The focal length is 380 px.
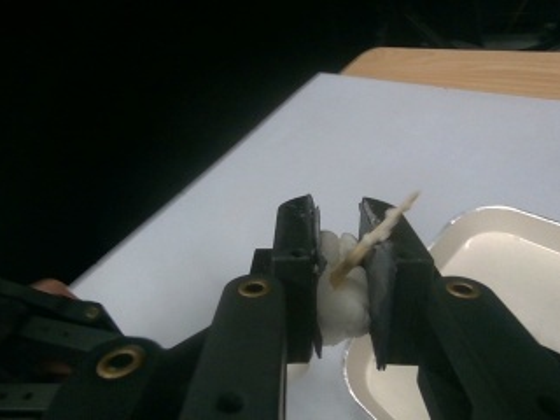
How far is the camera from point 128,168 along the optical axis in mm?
791

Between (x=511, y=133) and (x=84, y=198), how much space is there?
724 mm

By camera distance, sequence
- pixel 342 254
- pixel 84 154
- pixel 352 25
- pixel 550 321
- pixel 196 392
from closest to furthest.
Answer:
1. pixel 196 392
2. pixel 342 254
3. pixel 550 321
4. pixel 84 154
5. pixel 352 25

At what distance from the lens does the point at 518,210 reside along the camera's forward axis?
22.4 centimetres

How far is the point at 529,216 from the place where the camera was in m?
0.22

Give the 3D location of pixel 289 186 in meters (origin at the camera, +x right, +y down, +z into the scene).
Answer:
(0.010, -0.024, 0.383)

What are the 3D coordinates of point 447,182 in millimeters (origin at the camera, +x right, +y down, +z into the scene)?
(131, -21, 291)

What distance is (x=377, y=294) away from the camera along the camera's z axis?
84 millimetres

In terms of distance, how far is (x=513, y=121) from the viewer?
0.988 ft

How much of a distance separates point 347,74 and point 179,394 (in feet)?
1.74

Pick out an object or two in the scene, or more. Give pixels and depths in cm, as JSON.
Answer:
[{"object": "marshmallow", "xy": [340, 307], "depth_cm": 8.7}]

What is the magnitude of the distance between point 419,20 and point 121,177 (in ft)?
3.68

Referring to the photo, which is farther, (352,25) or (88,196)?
(352,25)

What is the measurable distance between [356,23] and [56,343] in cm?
128.5

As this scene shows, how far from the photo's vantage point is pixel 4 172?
2.164 ft

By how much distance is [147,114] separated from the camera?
0.80 meters

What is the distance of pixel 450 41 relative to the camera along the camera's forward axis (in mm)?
1320

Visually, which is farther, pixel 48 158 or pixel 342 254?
pixel 48 158
